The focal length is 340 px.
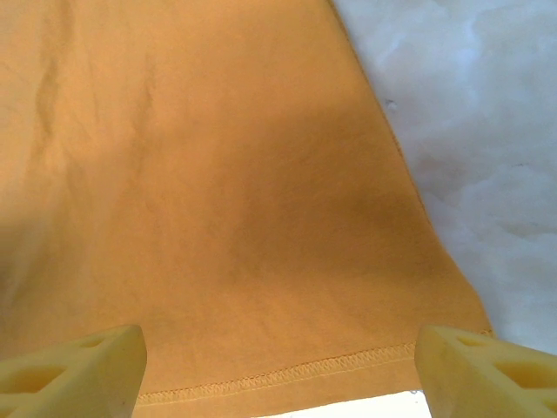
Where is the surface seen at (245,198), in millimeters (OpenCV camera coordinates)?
(-18, -7, 184)

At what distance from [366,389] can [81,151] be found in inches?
8.73

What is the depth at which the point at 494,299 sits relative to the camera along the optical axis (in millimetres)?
144

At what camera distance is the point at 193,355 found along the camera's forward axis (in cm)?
18.6

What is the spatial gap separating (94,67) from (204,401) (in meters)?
0.22

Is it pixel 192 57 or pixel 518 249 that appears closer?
pixel 518 249

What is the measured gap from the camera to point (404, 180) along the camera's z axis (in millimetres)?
159

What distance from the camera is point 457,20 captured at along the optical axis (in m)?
0.16

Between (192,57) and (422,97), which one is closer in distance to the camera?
(422,97)

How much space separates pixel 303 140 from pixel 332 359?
4.27 inches

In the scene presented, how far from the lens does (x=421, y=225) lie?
0.509 feet

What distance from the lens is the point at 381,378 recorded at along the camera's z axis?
15.5 centimetres

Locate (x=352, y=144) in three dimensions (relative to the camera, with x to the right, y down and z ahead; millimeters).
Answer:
(36, -33, 169)

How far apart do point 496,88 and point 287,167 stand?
0.10 m

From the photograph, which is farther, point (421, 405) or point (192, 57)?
point (192, 57)

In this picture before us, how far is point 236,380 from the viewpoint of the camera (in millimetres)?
177

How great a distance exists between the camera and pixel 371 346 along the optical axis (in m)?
0.16
